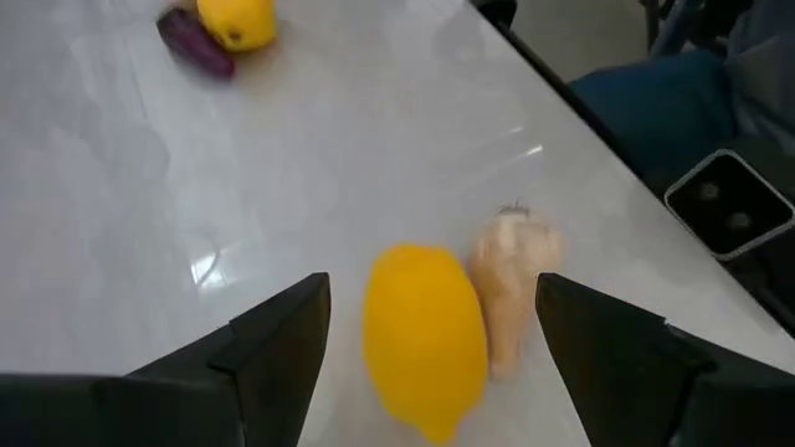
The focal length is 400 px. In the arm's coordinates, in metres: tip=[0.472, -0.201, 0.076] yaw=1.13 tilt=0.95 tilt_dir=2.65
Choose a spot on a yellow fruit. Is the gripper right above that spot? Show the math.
Yellow fruit: pixel (424, 338)
Going straight down, the gripper lands at: (429, 324)
Offset right in the picture: about -0.001 m
Offset up in the picture: about -0.004 m
Picture right, in the arm's axes = (cos(yaw), sin(yaw)) = (cos(1.13), sin(1.13)) = (0.427, 0.904)
Picture up, in the arm's axes = (-sin(yaw), cos(yaw)) = (-0.904, 0.427)
Move = offset right * picture right + offset up * picture up = -0.001 * (0.427, 0.904) + (-0.004) * (-0.904, 0.427) = (0.003, -0.003) m
Goal = tip + move = (0.472, -0.201) + (0.003, -0.003) = (0.475, -0.204) m
Length of the move = sqrt(0.003^2 + (-0.003)^2) = 0.004 m
Lined up (within 0.02 m)? 0.004 < 0.02, so yes
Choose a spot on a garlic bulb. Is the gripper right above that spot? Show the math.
Garlic bulb: pixel (512, 284)
Going straight down, the gripper lands at: (429, 324)
Offset right in the picture: about 0.034 m
Offset up in the picture: about 0.020 m
Picture right, in the arm's axes = (cos(yaw), sin(yaw)) = (cos(1.13), sin(1.13)) = (0.427, 0.904)
Picture up, in the arm's axes = (-sin(yaw), cos(yaw)) = (-0.904, 0.427)
Move = offset right * picture right + offset up * picture up = 0.034 * (0.427, 0.904) + 0.020 * (-0.904, 0.427) = (-0.004, 0.039) m
Goal = tip + move = (0.472, -0.201) + (-0.004, 0.039) = (0.468, -0.162) m
Length of the move = sqrt((-0.004)^2 + 0.039^2) = 0.039 m
Lined up (within 0.02 m)? 0.039 >= 0.02, so no
